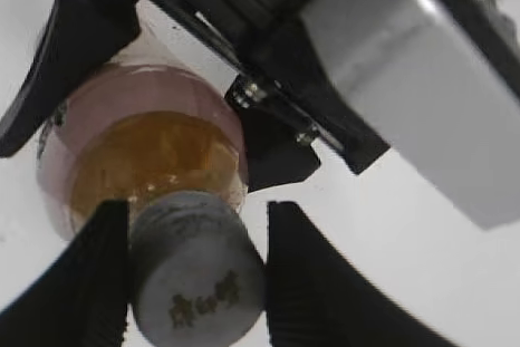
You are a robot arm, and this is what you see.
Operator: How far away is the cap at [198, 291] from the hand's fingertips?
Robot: Roughly 0.5 inches.
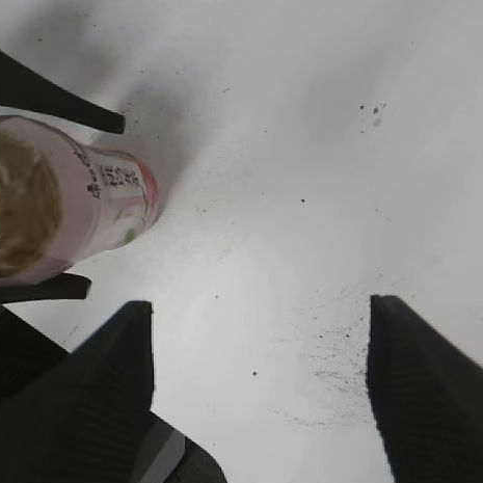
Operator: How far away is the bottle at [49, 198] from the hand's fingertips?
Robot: Roughly 3.9 inches.
